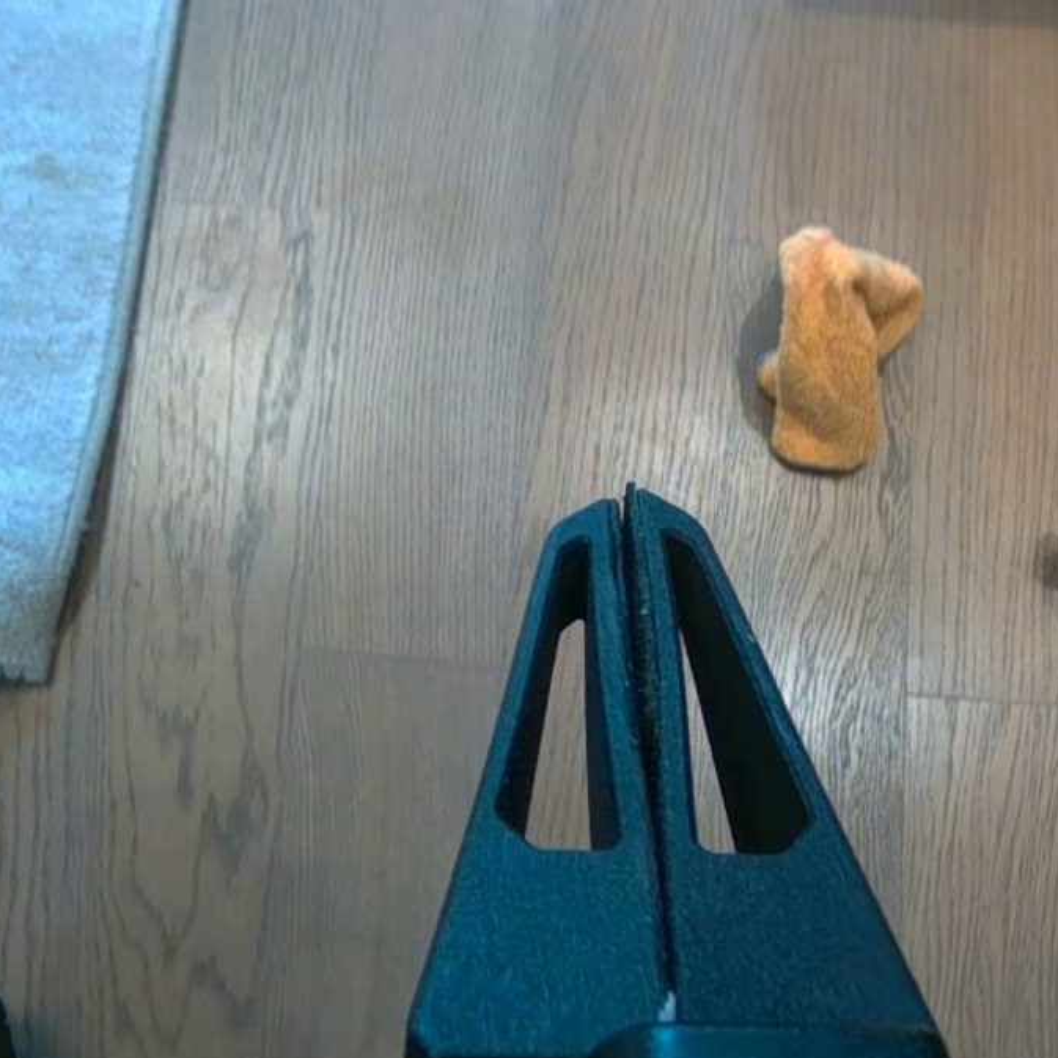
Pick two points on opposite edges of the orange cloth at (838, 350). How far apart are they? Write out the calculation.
True size ≈ 13.2 cm
Edge pixels: (818, 469), (856, 249)
Size in the image = √((856 - 818)² + (469 - 249)²) = 223 px
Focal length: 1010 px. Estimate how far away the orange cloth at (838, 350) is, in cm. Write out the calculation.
Distance from the camera = focal length · true size / size in the image = 1010 · 13.2 / 223 = 59.8 cm
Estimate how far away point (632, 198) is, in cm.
68.5
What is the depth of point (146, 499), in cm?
64.2
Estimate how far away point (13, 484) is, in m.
0.625
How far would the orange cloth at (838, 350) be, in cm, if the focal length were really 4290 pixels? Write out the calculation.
Distance from the camera = focal length · true size / size in the image = 4290 · 13.2 / 223 = 253.9 cm
